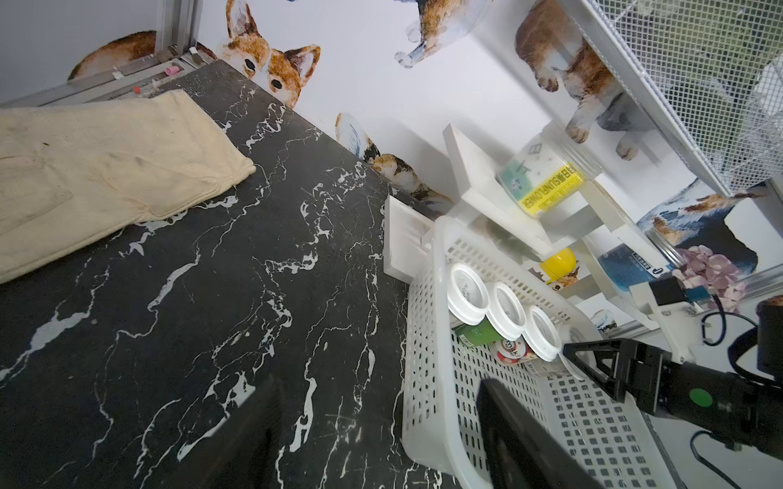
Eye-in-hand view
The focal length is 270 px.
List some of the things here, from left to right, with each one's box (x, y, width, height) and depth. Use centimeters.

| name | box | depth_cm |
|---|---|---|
| white plastic basket | [402, 216, 273, 273] | 35.5 |
| white shelf rack | [443, 125, 225, 142] | 32.5 |
| clear plastic jar | [497, 121, 105, 97] | 31.9 |
| yellow cup | [540, 248, 37, 36] | 46.7 |
| blue container | [597, 244, 77, 48] | 42.6 |

